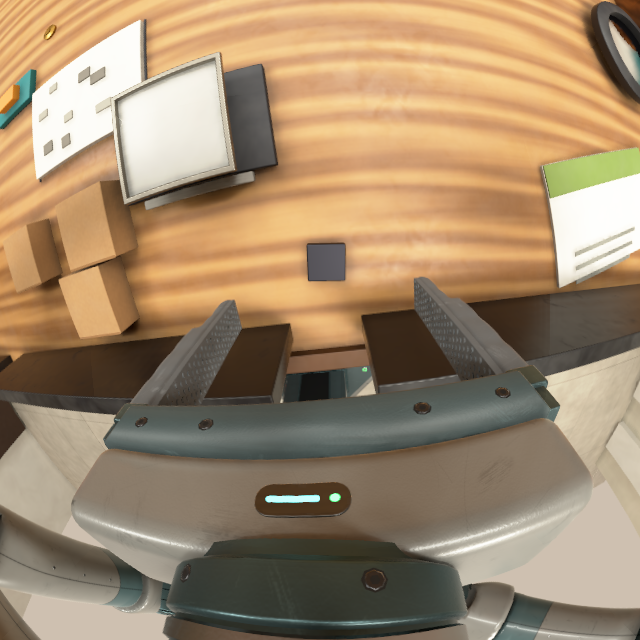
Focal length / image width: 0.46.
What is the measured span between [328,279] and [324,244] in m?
0.05

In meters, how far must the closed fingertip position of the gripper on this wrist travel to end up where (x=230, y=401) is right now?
0.15

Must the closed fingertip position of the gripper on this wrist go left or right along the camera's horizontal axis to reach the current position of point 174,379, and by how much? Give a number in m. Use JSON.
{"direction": "left", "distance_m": 0.068}

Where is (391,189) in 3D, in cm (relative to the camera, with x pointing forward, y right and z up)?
(33.3, 8.9, 16.2)

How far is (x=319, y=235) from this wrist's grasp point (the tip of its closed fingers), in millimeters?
180

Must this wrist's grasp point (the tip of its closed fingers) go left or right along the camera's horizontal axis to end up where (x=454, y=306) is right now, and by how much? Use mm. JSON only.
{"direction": "right", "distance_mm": 68}

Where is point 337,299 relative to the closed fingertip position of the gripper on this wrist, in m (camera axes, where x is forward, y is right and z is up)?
(0.189, 0.020, 0.016)

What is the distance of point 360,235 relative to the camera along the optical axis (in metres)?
0.36

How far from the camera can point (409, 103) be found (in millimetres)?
283

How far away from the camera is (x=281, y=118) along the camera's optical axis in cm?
29.7

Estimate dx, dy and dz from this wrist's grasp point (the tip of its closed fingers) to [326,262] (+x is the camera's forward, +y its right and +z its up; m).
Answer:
(0.156, 0.005, 0.060)

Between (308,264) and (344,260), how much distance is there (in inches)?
1.80

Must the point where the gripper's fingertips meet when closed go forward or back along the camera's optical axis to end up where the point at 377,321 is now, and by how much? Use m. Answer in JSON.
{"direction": "forward", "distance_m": 0.172}

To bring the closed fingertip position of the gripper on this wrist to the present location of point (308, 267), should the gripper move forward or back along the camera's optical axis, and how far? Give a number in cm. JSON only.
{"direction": "forward", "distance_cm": 15.9}

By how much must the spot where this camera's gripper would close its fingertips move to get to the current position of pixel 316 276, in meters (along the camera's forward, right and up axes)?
(0.164, -0.008, 0.044)

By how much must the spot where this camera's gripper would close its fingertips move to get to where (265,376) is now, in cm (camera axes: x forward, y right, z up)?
(9.1, -6.0, -7.1)

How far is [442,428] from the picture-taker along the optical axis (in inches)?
2.44

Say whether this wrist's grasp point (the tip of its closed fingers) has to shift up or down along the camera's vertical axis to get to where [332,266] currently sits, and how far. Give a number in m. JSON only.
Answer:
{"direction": "up", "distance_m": 0.056}

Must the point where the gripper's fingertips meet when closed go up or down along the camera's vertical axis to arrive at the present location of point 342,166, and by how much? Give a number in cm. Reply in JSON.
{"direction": "up", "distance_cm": 17.5}

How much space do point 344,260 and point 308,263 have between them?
0.149ft
